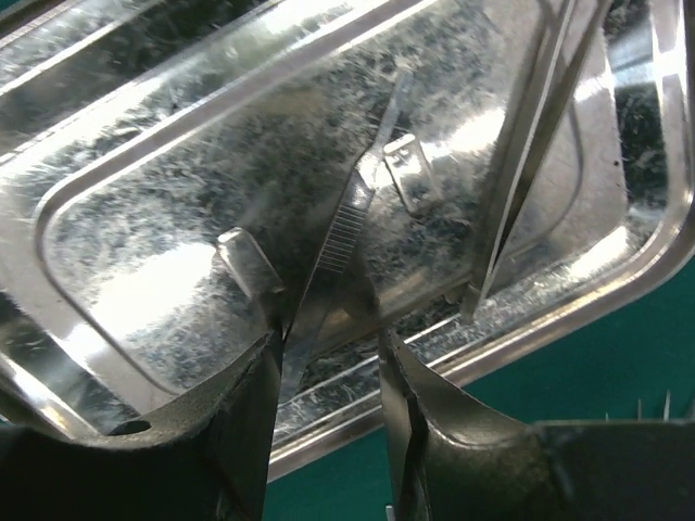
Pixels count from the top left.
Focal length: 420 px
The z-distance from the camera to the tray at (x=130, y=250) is 13 cm.
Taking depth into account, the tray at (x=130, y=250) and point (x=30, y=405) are 7 cm apart.
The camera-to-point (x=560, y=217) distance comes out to 15 cm.
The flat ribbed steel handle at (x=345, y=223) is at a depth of 14 cm.
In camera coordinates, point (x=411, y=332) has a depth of 16 cm.
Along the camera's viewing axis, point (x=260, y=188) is 13 cm out.
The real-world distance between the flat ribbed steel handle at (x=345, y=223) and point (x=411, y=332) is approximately 5 cm.
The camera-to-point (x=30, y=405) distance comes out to 15 cm.
